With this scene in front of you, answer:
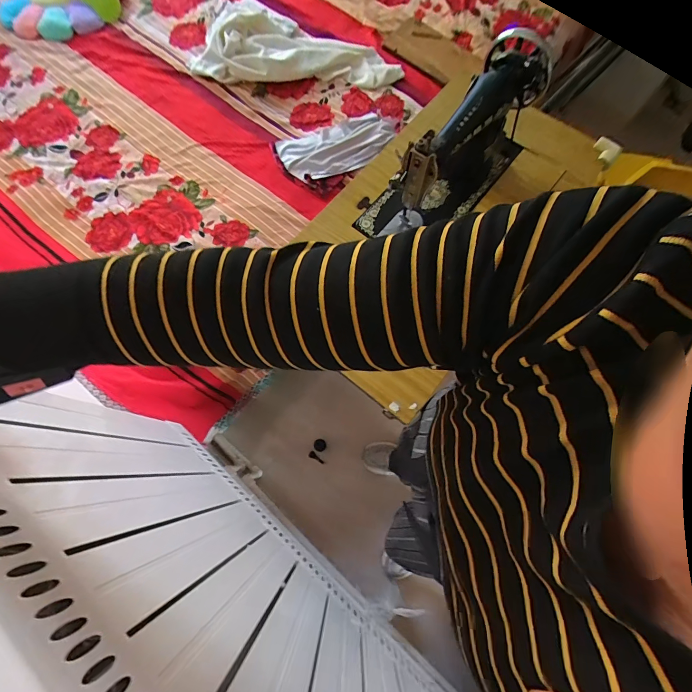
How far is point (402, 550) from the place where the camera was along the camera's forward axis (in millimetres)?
774

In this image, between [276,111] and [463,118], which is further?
[276,111]

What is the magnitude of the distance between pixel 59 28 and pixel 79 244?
893 mm

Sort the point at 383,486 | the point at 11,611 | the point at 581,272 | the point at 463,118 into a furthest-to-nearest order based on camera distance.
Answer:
the point at 383,486
the point at 463,118
the point at 11,611
the point at 581,272

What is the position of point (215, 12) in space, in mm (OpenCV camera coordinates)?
(-509, -1298, 1430)

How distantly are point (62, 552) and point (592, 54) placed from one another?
1.910 meters

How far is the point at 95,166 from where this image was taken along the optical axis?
116.3cm

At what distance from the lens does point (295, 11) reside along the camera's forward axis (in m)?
1.492

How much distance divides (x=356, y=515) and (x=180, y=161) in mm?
1449

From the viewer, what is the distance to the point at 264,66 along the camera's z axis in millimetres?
1266

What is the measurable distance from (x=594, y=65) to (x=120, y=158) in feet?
5.362

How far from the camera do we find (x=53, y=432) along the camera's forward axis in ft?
1.363

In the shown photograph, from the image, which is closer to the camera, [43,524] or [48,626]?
[48,626]

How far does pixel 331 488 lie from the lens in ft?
5.242

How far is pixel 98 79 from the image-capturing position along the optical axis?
4.174 ft

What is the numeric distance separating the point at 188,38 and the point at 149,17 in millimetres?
153

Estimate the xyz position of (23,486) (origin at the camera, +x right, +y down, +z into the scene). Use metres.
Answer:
(-0.272, 0.118, 0.310)

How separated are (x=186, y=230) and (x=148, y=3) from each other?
1115mm

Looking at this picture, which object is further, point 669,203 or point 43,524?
point 43,524

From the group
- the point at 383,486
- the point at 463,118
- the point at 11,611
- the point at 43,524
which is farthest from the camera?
the point at 383,486

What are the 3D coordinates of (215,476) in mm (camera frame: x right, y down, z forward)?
(-266, 267, 751)

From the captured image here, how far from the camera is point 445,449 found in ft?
0.929

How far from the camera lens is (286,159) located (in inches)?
47.22
